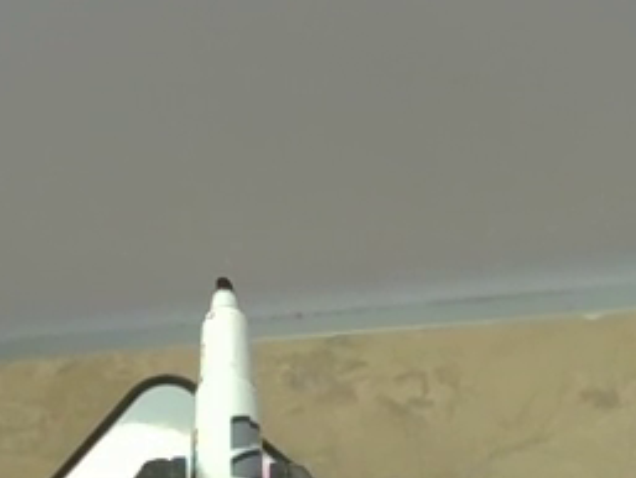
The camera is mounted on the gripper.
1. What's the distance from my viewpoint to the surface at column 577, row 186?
70.9 centimetres.
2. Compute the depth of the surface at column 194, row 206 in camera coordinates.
Roughly 78.2 centimetres.
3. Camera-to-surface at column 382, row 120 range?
It's about 69.7 centimetres away.
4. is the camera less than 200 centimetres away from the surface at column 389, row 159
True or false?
True
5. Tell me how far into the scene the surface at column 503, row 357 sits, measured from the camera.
Roughly 73.9 centimetres.
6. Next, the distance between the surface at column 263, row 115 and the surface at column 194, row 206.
About 10.7 centimetres apart.
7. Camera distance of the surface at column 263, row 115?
It's 71.0 centimetres away.
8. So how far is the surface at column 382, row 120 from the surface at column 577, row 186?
Looks like 13.4 centimetres.
